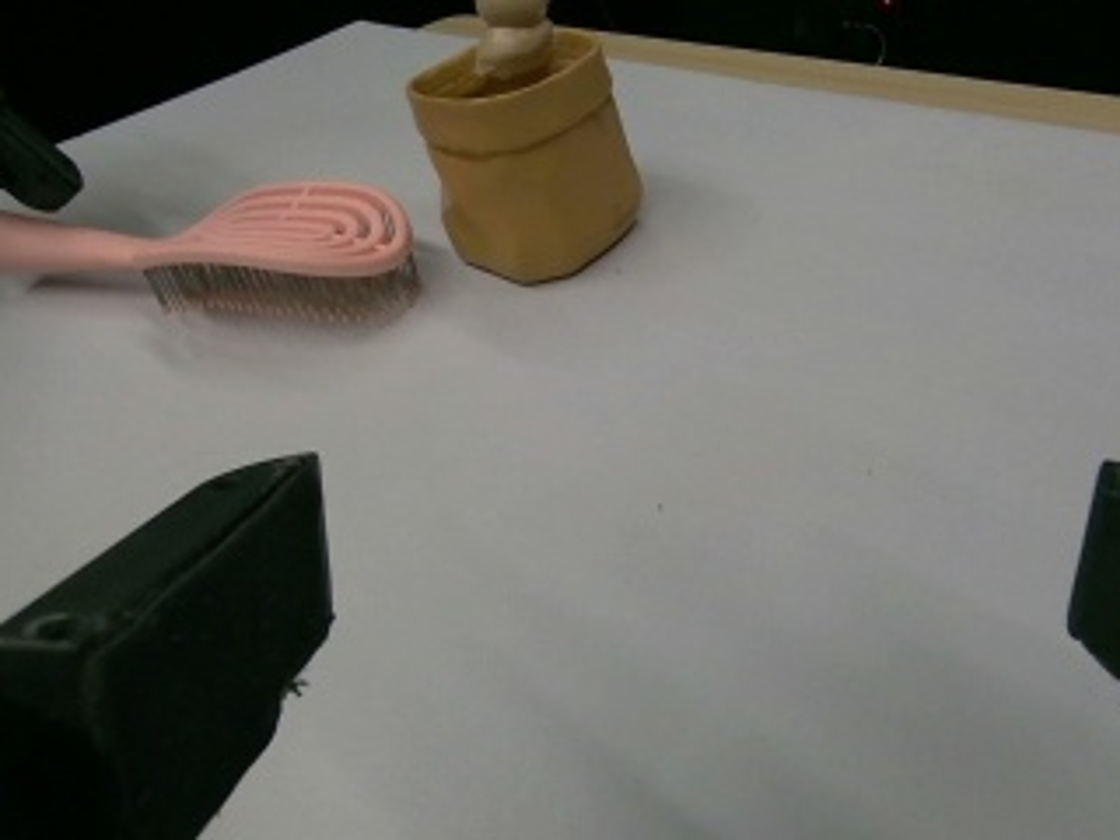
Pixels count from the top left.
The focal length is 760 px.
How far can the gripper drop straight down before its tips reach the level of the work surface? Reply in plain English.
The fingertips are 87mm off the work surface.
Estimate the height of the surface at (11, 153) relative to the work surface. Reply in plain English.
Relative to the work surface, the height of the surface at (11, 153) is 64mm.
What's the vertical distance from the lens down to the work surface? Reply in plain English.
The lens's height over the work surface is 170mm.
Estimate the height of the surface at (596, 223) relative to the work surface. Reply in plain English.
Measured up from the work surface, the surface at (596, 223) is at 18mm.
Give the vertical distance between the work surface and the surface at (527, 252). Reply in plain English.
Relative to the work surface, the height of the surface at (527, 252) is 17mm.
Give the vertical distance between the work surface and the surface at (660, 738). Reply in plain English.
Relative to the work surface, the height of the surface at (660, 738) is 0mm.
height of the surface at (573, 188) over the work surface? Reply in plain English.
Measured up from the work surface, the surface at (573, 188) is at 37mm.
